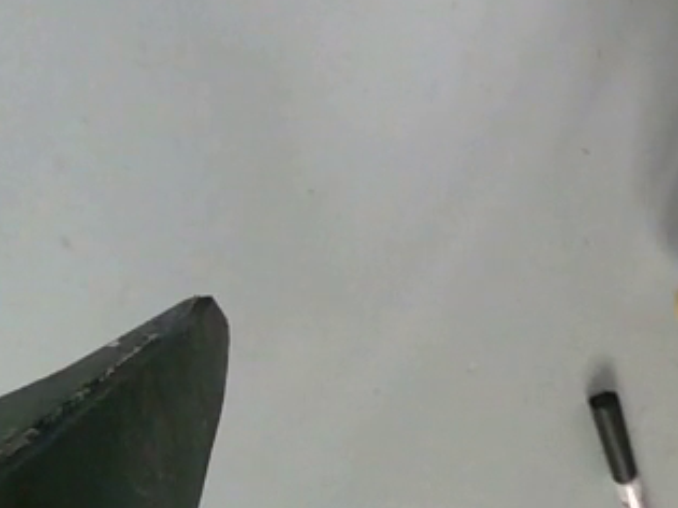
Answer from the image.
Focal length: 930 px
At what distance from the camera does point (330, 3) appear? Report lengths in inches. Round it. Point (330, 3) sits about 10 inches away.
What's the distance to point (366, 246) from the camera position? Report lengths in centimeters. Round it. Its depth is about 28 centimeters.
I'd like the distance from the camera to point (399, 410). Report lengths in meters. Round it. It's 0.30 meters away.
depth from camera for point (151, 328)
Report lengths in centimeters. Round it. That's 14 centimeters.
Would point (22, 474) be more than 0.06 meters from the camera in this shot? Yes
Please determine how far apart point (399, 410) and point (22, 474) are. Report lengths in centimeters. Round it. About 22 centimeters, straight-line.
